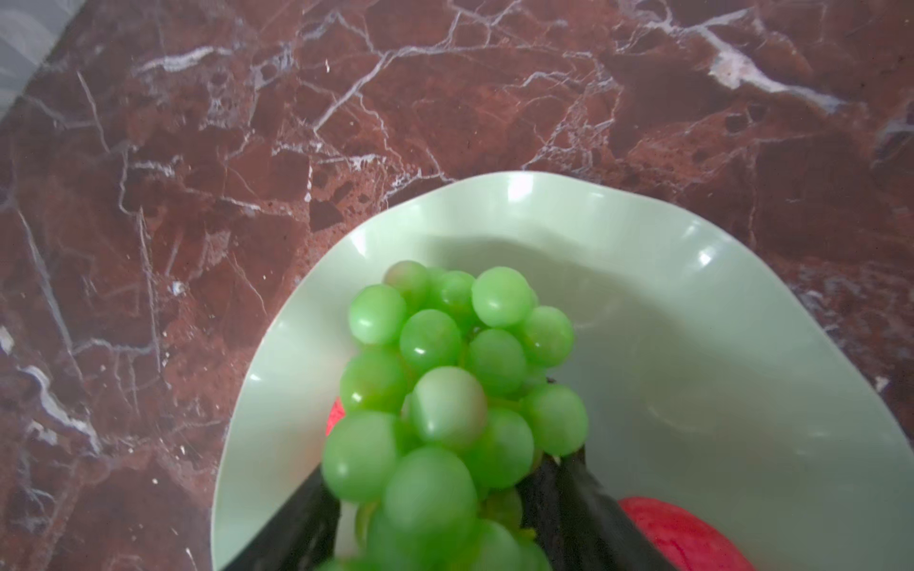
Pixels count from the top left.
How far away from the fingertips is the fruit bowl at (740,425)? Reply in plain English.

I'd put it at 10.8cm.

